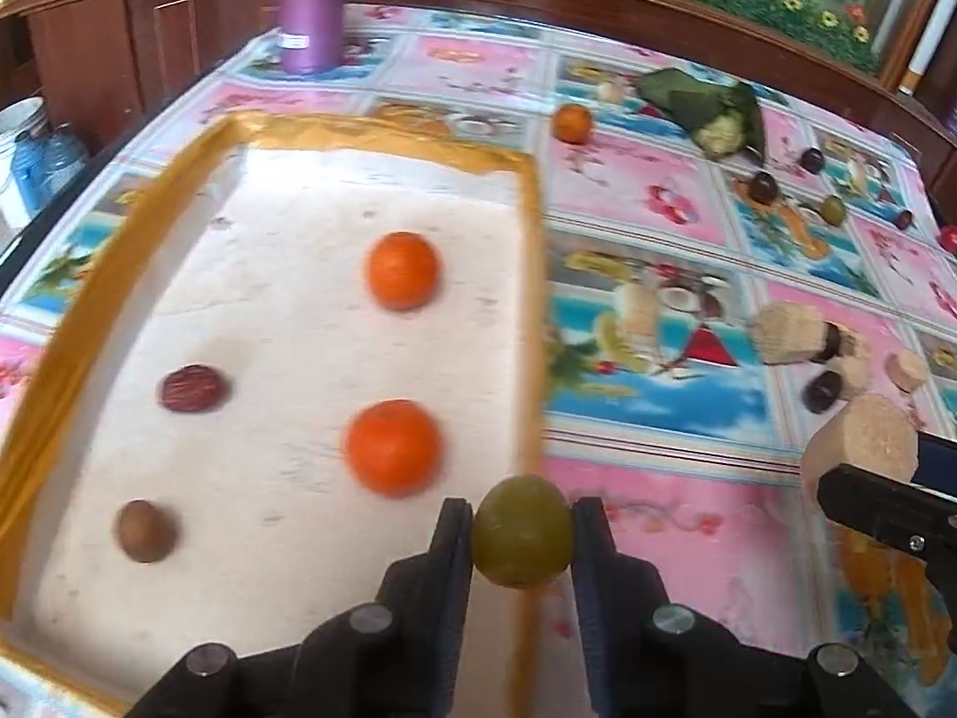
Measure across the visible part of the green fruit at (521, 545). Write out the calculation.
Actual span ≈ 2.5 cm
Opposite edges: (521, 475), (521, 590)
Span in the image = 590 − 475 = 115 px
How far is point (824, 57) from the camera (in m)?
1.04
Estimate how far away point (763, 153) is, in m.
0.42
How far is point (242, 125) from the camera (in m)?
0.26
